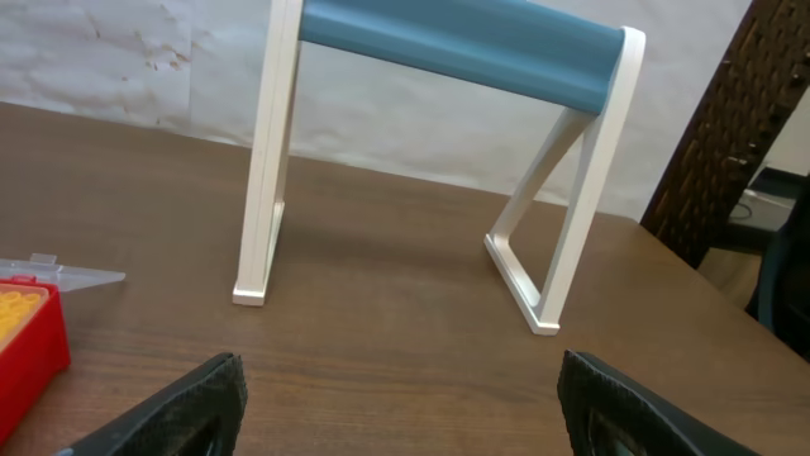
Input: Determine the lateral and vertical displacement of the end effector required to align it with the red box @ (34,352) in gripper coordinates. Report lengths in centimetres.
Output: left: 20.7 cm / down: 9.5 cm
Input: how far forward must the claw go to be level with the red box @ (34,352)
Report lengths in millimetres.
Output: 93 mm
